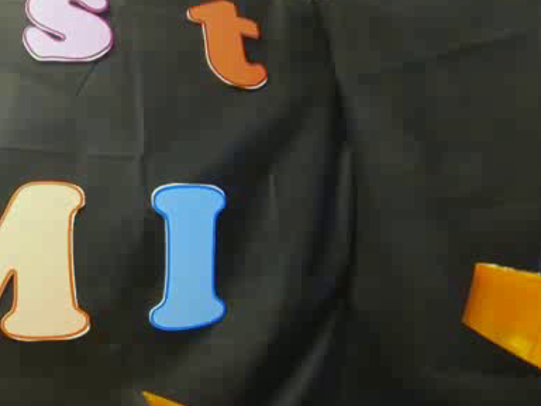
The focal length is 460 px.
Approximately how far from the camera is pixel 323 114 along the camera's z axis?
1.146 m

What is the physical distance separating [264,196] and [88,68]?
18.49 inches

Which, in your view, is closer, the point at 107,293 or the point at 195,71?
the point at 107,293

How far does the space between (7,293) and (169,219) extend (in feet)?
1.070

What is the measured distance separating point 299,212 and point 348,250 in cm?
16.2

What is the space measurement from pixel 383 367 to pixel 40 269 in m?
0.769

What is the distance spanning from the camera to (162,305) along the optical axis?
0.764 meters

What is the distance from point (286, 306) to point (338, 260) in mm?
180

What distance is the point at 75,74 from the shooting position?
789 millimetres

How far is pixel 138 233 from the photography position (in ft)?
2.507

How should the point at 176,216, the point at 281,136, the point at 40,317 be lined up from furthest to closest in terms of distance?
1. the point at 281,136
2. the point at 176,216
3. the point at 40,317

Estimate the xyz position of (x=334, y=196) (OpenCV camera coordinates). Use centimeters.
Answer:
(15.6, -1.6, 107.5)

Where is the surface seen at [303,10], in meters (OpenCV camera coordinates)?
(0.169, -0.643, 1.309)

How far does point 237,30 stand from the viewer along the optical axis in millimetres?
1105

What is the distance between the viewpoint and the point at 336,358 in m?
0.947

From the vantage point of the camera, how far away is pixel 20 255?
620mm

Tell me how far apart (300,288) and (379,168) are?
0.374 metres

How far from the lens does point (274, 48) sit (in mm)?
1165

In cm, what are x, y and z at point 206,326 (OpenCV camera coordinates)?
(-10.6, 25.5, 81.1)

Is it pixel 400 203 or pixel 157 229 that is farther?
pixel 400 203

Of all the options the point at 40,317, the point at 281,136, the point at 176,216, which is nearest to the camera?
the point at 40,317

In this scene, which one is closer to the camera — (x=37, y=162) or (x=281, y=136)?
(x=37, y=162)

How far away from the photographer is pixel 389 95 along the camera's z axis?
1166 millimetres
